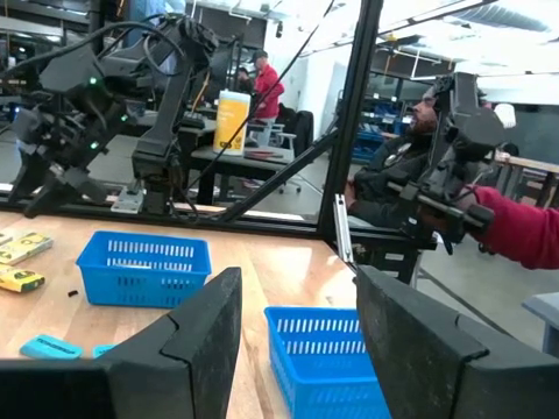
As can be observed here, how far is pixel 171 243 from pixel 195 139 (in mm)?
809

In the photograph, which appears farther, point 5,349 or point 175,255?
point 175,255

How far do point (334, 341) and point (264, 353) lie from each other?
76 mm

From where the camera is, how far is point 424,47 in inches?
163.71

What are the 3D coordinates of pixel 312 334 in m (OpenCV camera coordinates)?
(0.034, 0.132, 0.399)

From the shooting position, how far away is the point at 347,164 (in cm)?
78.8

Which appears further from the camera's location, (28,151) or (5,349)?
(28,151)

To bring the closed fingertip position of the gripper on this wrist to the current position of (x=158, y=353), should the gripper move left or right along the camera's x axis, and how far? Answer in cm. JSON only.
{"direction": "left", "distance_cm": 2.4}

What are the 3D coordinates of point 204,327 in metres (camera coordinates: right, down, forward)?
(-0.014, 0.022, 0.068)

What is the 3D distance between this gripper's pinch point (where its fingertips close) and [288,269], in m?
0.535

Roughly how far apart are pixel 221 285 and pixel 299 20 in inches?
171.73

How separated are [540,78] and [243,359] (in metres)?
4.436

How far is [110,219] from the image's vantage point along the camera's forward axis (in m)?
0.707

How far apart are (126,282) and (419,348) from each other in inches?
16.46

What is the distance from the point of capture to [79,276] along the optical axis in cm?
49.0

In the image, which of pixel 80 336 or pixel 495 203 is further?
pixel 495 203

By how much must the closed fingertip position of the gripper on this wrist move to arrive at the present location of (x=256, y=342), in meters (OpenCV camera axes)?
(-0.031, 0.131, 0.313)

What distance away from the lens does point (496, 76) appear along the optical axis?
397.3cm

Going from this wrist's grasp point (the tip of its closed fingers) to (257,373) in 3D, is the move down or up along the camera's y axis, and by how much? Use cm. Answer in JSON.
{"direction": "down", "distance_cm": 14.3}

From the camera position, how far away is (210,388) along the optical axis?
0.226ft

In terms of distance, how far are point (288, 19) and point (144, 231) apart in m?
3.867

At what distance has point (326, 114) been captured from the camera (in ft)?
12.644

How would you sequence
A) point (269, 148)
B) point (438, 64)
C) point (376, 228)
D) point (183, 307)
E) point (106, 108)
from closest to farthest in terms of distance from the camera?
point (183, 307) < point (106, 108) < point (376, 228) < point (269, 148) < point (438, 64)

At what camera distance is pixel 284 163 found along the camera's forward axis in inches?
54.63

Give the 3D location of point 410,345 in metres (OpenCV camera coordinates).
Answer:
(0.026, 0.027, 0.075)

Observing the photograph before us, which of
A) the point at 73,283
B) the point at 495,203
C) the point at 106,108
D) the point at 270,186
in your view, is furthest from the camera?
the point at 270,186

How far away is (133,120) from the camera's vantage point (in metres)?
0.560
